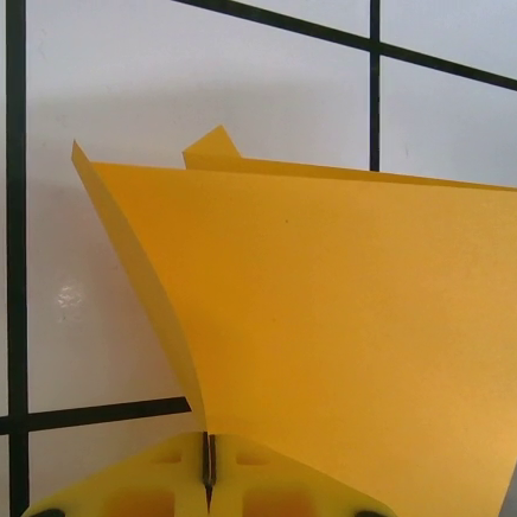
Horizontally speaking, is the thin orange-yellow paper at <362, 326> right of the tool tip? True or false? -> true
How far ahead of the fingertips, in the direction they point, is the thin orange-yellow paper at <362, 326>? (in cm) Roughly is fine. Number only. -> 4
